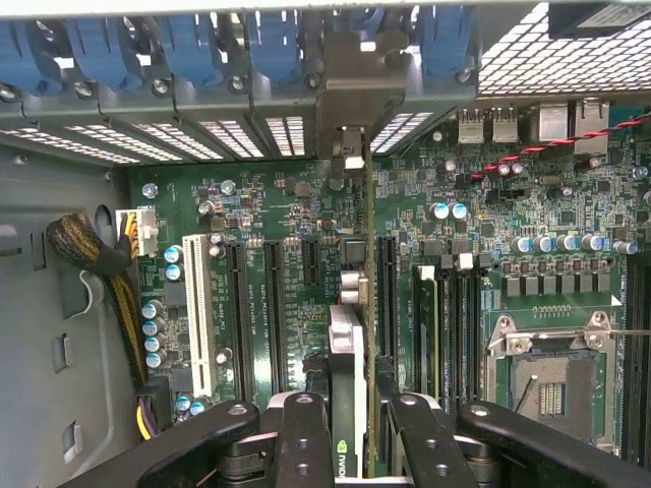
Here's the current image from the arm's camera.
What distance separates the surface at (507, 92) from the camera?
[A] 11.8 centimeters [B] 5.2 centimeters [C] 7.9 centimeters [D] 17.8 centimeters
D
What's the camera depth reading for the surface at (450, 219)?
[A] 22.1 centimeters [B] 11.5 centimeters
A
Give the 3D distance separating the surface at (550, 157) and the surface at (229, 298).
[A] 18.7 centimeters [B] 8.9 centimeters [C] 39.4 centimeters [D] 4.2 centimeters
A
Roughly how far is the surface at (599, 331) from the surface at (507, 92) in the actual scene?
[A] 14.7 centimeters [B] 31.8 centimeters [C] 3.1 centimeters [D] 6.8 centimeters
A
Which is closer to where the photo was taken from, the surface at (599, 331) or the surface at (440, 52)?
[A] the surface at (440, 52) [B] the surface at (599, 331)
A
